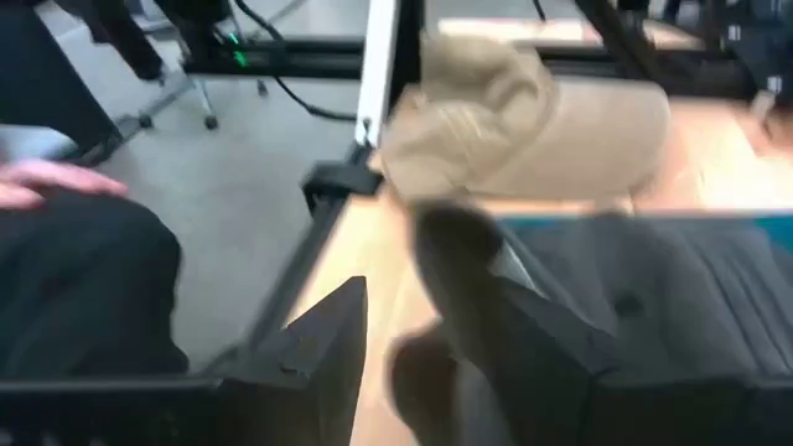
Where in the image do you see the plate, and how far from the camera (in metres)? Plate not visible
